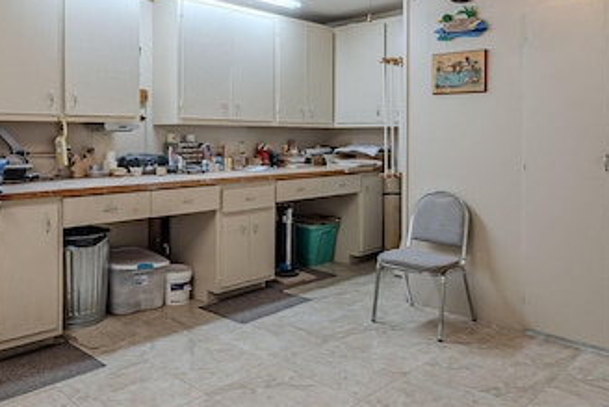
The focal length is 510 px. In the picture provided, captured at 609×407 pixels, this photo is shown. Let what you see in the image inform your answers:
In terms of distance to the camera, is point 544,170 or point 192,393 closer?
point 192,393

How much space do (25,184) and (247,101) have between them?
7.33ft

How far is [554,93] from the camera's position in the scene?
3.44 meters

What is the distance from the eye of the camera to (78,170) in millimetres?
3601

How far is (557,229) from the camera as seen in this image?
3.56m

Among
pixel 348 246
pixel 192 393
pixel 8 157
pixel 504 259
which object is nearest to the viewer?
pixel 192 393

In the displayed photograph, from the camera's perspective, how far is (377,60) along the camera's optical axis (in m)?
5.22

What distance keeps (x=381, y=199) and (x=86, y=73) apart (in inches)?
125

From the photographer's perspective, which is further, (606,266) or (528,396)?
(606,266)

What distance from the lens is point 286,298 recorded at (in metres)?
4.12

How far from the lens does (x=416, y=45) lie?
3.91 m

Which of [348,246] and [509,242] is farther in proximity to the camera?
[348,246]

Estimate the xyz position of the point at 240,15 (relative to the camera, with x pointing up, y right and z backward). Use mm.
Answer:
(1719, -588, -4498)

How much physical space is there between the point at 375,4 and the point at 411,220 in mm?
2380

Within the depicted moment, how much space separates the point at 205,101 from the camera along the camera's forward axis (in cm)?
428

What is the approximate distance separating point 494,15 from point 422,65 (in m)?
0.56

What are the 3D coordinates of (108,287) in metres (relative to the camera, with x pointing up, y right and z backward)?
(-0.59, -1.39, -3.53)

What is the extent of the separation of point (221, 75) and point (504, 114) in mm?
2200

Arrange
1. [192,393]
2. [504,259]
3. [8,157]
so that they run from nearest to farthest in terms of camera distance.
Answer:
[192,393], [8,157], [504,259]

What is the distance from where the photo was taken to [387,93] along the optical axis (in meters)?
4.94

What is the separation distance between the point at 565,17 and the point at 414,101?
1042 millimetres

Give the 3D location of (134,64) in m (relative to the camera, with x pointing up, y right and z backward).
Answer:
(1.05, -1.28, -3.60)

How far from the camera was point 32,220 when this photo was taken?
275cm
